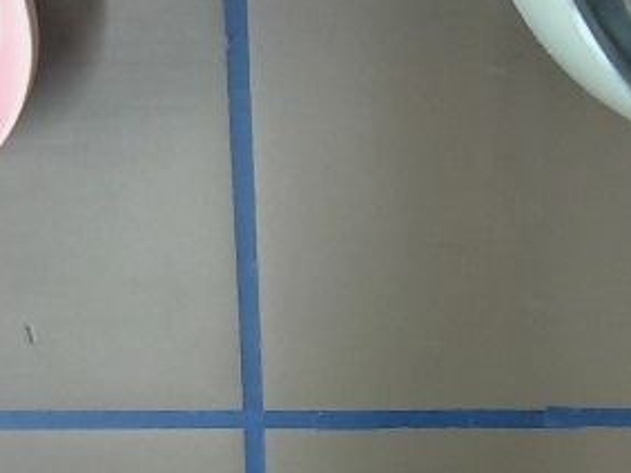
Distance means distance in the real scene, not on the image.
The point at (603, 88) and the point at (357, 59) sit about 11.8 centimetres from each other.
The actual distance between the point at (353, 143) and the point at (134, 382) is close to 15.4 centimetres.
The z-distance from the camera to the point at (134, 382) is 48.8 centimetres.
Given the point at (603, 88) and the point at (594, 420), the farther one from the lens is the point at (594, 420).
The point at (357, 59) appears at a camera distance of 43.6 centimetres.
